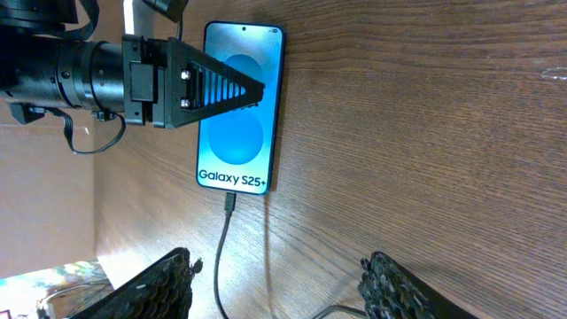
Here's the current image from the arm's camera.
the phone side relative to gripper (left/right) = left
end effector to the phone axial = 21.6 centimeters
